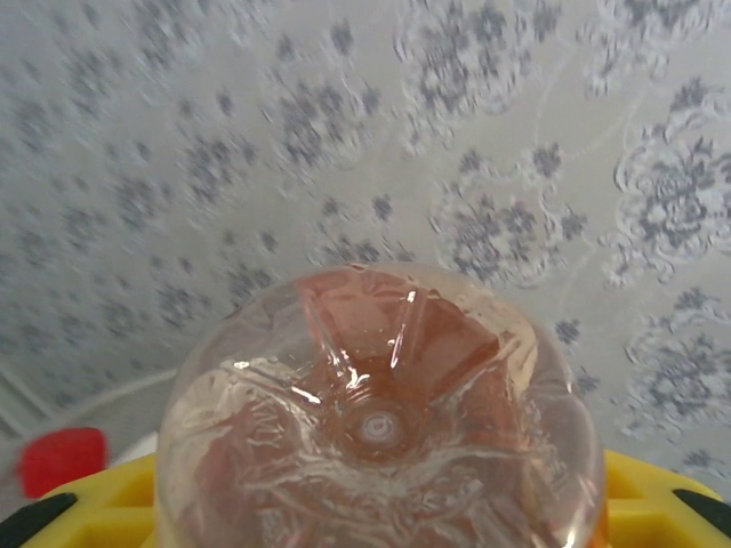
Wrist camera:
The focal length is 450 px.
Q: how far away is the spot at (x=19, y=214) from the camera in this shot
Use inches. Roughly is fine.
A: 16 inches.
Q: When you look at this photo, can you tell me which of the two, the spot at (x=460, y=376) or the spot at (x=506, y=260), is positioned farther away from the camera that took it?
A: The spot at (x=506, y=260).
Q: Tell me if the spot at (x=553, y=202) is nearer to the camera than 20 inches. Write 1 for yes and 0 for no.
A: 1
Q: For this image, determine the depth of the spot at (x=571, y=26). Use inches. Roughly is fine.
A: 7 inches.
